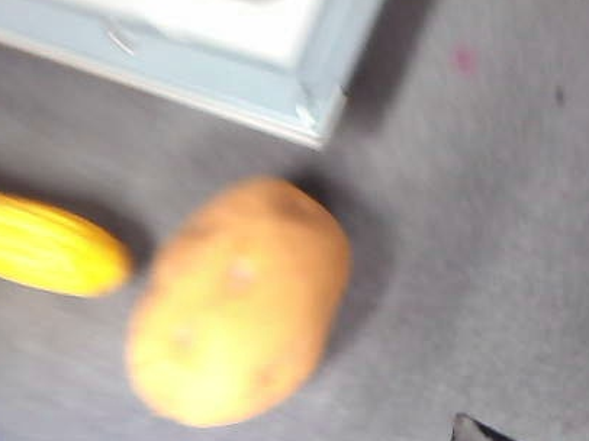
The span of the potato from edge to edge is seven centimetres.
The camera is separated from the potato by twenty-one centimetres.
